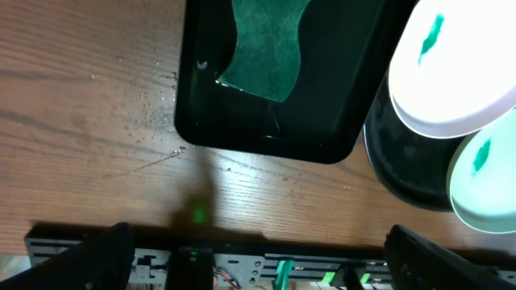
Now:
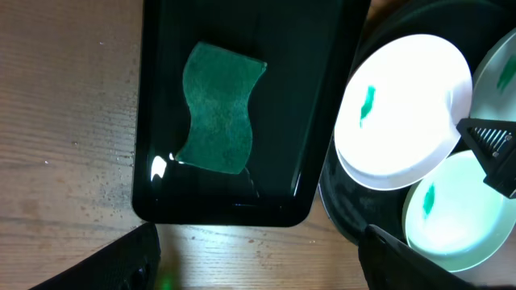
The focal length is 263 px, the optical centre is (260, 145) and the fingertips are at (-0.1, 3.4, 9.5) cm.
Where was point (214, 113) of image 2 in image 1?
[262, 30]
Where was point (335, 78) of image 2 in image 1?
[398, 4]
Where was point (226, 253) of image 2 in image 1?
[259, 188]
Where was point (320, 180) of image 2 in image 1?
[366, 119]
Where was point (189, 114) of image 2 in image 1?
[236, 32]
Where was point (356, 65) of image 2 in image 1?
out of view
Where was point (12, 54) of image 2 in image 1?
out of view
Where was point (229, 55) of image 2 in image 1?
out of view
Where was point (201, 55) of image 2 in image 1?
out of view
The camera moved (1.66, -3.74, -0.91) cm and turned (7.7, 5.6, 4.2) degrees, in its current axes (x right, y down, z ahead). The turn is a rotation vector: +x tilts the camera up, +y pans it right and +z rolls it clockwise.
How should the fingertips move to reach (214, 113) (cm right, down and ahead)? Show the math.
Match in image 1: (262, 30)
Lens distortion: small
With the camera's turn undone = (262, 30) rotated by (-7.7, -5.6, -4.2) degrees = (230, 71)
Disparity in y = 71 - 113 = -42 px
Pixels from centre = 71 - 145 = -74 px
Depth = (focal length * move down - pixels from centre * move ahead) / disparity = (263 * (-3.74) - (-74) * (-0.91)) / (-42) = (-983.62 - 67.34) / (-42) = -1050.96 / (-42) = 25.0 cm
Right of the camera = (x - centre x) * depth / focal length = (214 - 260) * 25.0 / 263 = -4.4 cm
Down from the camera = (y - centre y) * depth / focal length = (113 - 145) * 25.0 / 263 = -3.0 cm
From the fingertips = (right, down, depth) - fingertips = (-4.4, -3.0, 25.0) - (-0.1, 3.4, 9.5) = (-4.3, -6.4, 15.5) cm
Between the fingers? no
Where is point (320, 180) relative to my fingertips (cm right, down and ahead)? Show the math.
Match in image 1: (366, 119)
Lens distortion: small
With the camera's turn undone = (366, 119) rotated by (-7.7, -5.6, -4.2) degrees = (336, 148)
Disparity in y = 148 - 180 = -32 px
Pixels from centre = 148 - 145 = 3 px
Depth = (focal length * move down - pixels from centre * move ahead) / disparity = (263 * (-3.74) - 3 * (-0.91)) / (-32) = (-983.62 - (-2.73)) / (-32) = -980.89 / (-32) = 30.7 cm
Right of the camera = (x - centre x) * depth / focal length = (320 - 260) * 30.7 / 263 = 7.0 cm
Down from the camera = (y - centre y) * depth / focal length = (180 - 145) * 30.7 / 263 = 4.1 cm
From the fingertips = (right, down, depth) - fingertips = (7.0, 4.1, 30.7) - (-0.1, 3.4, 9.5) = (7.1, 0.7, 21.2) cm
Between the fingers? no
